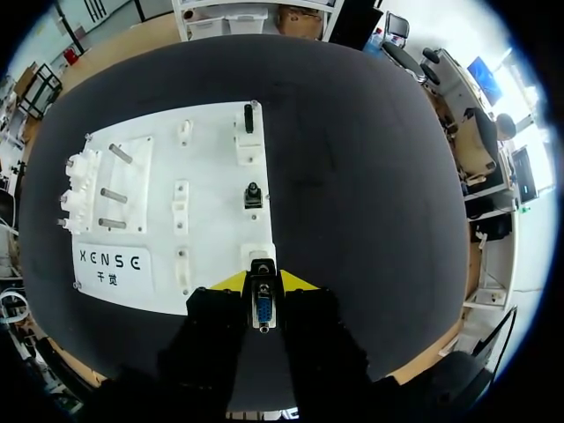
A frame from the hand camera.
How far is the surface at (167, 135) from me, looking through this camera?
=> Roughly 7.7 inches.
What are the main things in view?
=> White board, metal pegs, dark table, gripper, office chairs, shelves
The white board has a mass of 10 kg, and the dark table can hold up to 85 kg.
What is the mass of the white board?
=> The white board has a mass of 10 kg.
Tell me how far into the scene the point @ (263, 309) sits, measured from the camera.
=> Roughly 3.9 inches.
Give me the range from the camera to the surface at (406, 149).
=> Roughly 9.7 inches.
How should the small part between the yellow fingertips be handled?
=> Grip it gently and keep it upright
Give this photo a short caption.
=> Robot gripper working at a white test board
